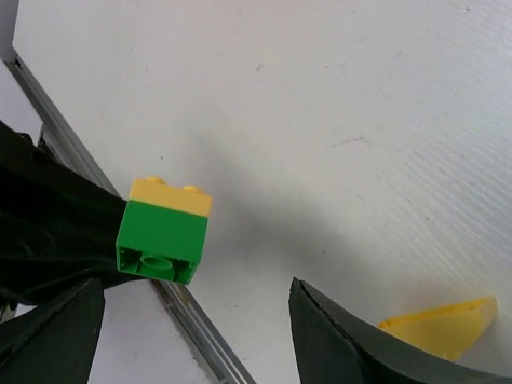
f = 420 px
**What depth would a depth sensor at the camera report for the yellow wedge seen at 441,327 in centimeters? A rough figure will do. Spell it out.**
Twenty-two centimetres

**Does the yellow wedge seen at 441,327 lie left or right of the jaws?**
Right

